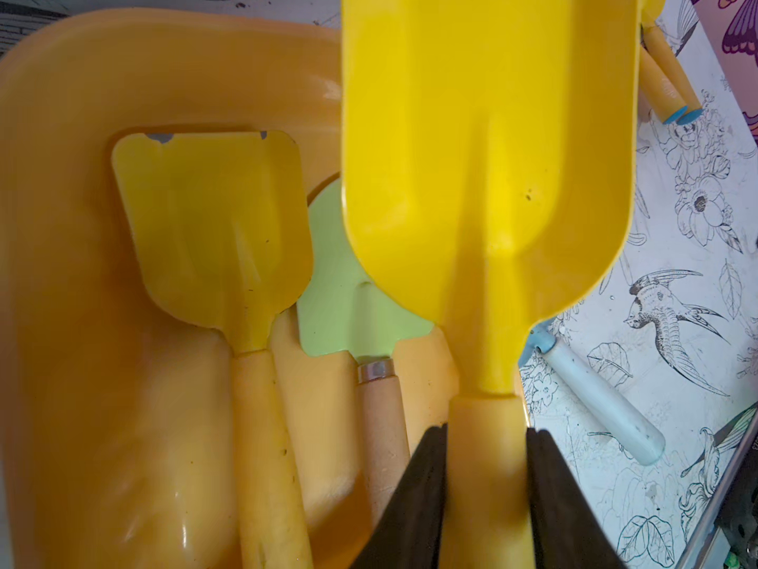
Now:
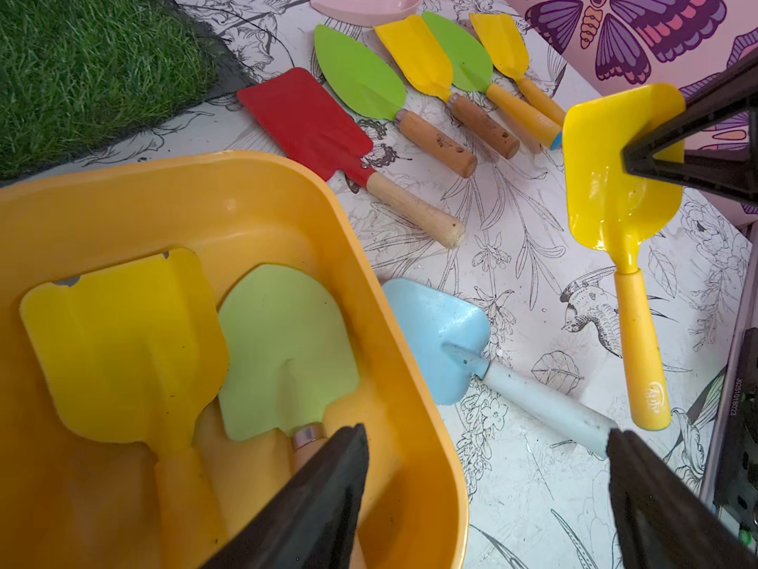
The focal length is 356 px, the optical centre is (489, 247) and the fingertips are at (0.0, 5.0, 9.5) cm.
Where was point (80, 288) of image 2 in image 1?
[173, 148]
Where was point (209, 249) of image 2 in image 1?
[305, 137]
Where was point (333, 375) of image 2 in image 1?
[408, 313]
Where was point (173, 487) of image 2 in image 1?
[248, 388]
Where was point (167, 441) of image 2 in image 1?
[244, 338]
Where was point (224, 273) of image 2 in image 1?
[318, 168]
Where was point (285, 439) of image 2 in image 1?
[353, 363]
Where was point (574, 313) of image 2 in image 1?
[639, 309]
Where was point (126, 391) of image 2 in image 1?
[208, 271]
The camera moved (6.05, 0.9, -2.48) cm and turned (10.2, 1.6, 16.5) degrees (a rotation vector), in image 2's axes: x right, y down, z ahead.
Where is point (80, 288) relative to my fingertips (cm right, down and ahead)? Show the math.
Same point in image 1: (173, 148)
Lens distortion: small
With the camera's turn undone = (173, 148) rotated by (-10.2, -1.6, -16.5) degrees = (152, 307)
Shift in x = 152 − 80 = 72 px
Pixels from centre = 152 − 489 = -337 px
Depth = (focal length × move right − pixels from centre × move ahead) ÷ shift = (356 × 6.05 − (-337) × (-2.48)) ÷ 72 = (2153.8 − 835.76) ÷ 72 = 1318.04 ÷ 72 = 18.3 cm
Right of the camera = (x − centre x) × depth ÷ focal length = (80 − 489) × 18.3 ÷ 356 = -21.0 cm
Down from the camera = (y − centre y) × depth ÷ focal length = (288 − 247) × 18.3 ÷ 356 = 2.1 cm
Offset = (right, down, depth) − fingertips = (-21.0, 2.1, 18.3) − (0.0, 5.0, 9.5) = (-21.0, -2.9, 8.8) cm
Would closing now pinch that exact spot? no
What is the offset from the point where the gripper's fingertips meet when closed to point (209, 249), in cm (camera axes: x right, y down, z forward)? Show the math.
Same point in image 1: (305, 137)
Lens distortion: small
With the camera's turn undone = (305, 137) rotated by (-10.2, -1.6, -16.5) degrees = (283, 258)
Shift in x = 283 − 209 = 74 px
Pixels from centre = 283 − 489 = -206 px
Depth = (focal length × move right − pixels from centre × move ahead) ÷ shift = (356 × 6.05 − (-206) × (-2.48)) ÷ 74 = (2153.8 − 510.88) ÷ 74 = 1642.92 ÷ 74 = 22.2 cm
Right of the camera = (x − centre x) × depth ÷ focal length = (209 − 489) × 22.2 ÷ 356 = -17.5 cm
Down from the camera = (y − centre y) × depth ÷ focal length = (249 − 247) × 22.2 ÷ 356 = 0.1 cm
Offset = (right, down, depth) − fingertips = (-17.5, 0.1, 22.2) − (0.0, 5.0, 9.5) = (-17.5, -4.9, 12.7) cm
Would closing now pinch that exact spot? no
